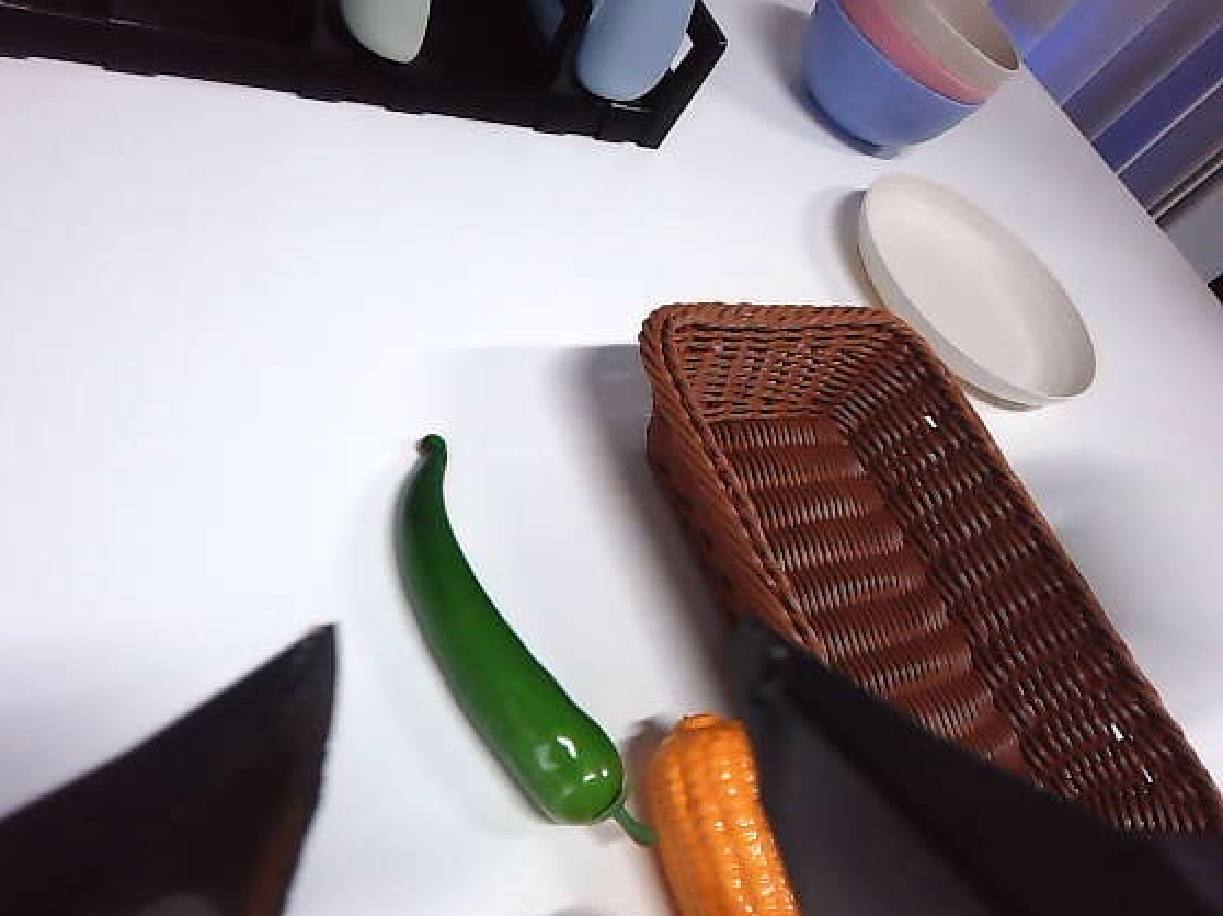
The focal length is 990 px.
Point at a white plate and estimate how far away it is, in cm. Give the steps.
Position in the image: (972, 312)
Edge pixels: (866, 189), (1077, 394)
Size in pixels = sqrt((1077 - 866)**2 + (394 - 189)**2) = 294 px
Actual size ~ 20.3 cm
Depth = focal length * actual size / size in pixels = 990 * 20.3 / 294 = 68.4 cm
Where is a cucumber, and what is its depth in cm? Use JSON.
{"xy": [489, 651], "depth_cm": 34.9}
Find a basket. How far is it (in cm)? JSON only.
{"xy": [895, 542], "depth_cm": 50.6}
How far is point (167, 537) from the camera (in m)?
0.351
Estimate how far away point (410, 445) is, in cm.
42.2
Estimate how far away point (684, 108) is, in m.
0.635
